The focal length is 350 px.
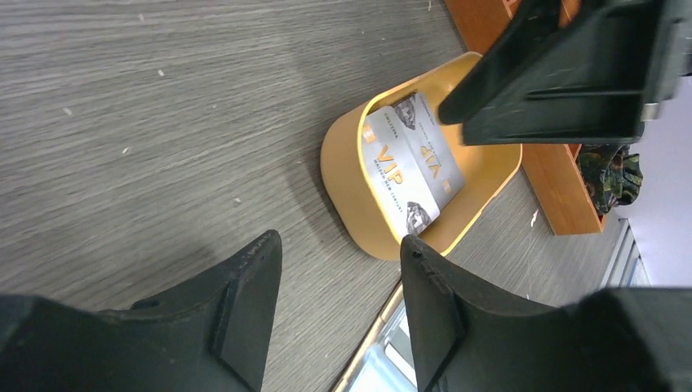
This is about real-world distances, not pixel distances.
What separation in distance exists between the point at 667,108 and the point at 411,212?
1.673 feet

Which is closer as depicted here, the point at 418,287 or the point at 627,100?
the point at 418,287

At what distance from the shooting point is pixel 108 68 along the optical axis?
0.153 m

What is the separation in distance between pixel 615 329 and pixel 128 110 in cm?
18.0

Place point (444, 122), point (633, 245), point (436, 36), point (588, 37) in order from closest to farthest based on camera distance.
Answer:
1. point (588, 37)
2. point (444, 122)
3. point (436, 36)
4. point (633, 245)

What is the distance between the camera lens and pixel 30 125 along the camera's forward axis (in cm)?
13.4

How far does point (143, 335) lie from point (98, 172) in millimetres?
125

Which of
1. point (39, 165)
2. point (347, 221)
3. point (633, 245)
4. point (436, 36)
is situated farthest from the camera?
point (633, 245)

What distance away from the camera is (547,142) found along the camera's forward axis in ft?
0.588

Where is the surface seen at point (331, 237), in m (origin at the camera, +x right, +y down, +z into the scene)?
(-0.009, 0.023, 0.213)

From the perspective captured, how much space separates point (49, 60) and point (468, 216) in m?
0.235

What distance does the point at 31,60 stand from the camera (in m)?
0.137

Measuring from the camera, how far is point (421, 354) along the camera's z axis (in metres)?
0.109

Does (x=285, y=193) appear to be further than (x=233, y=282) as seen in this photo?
Yes

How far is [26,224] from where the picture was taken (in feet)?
0.421

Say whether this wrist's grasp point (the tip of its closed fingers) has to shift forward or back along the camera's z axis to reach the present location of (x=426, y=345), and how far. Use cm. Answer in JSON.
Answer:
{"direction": "back", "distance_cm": 4.7}

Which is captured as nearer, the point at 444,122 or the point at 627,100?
the point at 627,100

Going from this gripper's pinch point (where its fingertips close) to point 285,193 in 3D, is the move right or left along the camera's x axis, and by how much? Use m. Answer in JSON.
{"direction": "left", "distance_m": 0.032}

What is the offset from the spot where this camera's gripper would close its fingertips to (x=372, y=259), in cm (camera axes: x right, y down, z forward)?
(2.0, 2.2, 8.0)

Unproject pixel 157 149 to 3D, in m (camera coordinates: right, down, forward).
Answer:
(-0.086, -0.022, 0.160)

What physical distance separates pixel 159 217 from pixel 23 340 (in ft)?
0.434

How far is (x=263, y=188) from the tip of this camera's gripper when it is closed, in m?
0.063

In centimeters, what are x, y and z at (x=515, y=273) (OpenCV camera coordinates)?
(16.5, 7.3, 34.1)

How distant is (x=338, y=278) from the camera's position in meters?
0.210

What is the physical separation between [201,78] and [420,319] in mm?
155

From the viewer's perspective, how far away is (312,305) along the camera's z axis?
0.196m

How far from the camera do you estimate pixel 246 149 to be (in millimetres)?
188
